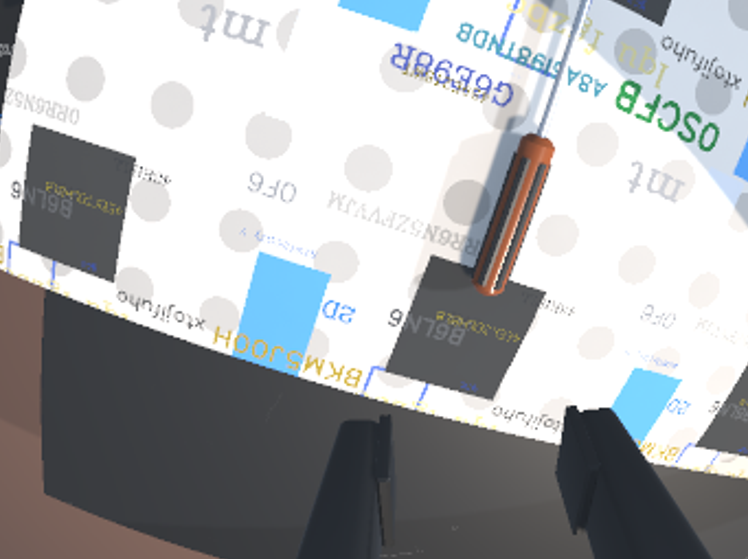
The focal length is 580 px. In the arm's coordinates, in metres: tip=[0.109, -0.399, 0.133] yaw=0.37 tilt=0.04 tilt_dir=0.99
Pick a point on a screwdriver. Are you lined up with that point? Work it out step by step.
Screwdriver: pixel (523, 180)
Going straight down, the gripper lands at: (420, 189)
Offset right in the image ≈ 0.042 m
Offset up in the image ≈ 0.006 m
Image right, in the arm's axes = (cos(yaw), sin(yaw)) = (cos(0.37), sin(0.37)) = (0.932, 0.362)
Image up, in the arm's axes = (-sin(yaw), cos(yaw)) = (-0.362, 0.932)
Move = offset right * image right + offset up * image up = 0.042 * (0.932, 0.362) + 0.006 * (-0.362, 0.932) = (0.037, 0.021) m
New position = tip + move = (0.109, -0.399) + (0.037, 0.021) = (0.146, -0.378) m
Length of the move = sqrt(0.037^2 + 0.021^2) = 0.043 m
Lined up (within 0.02 m)? 0.043 >= 0.02, so no
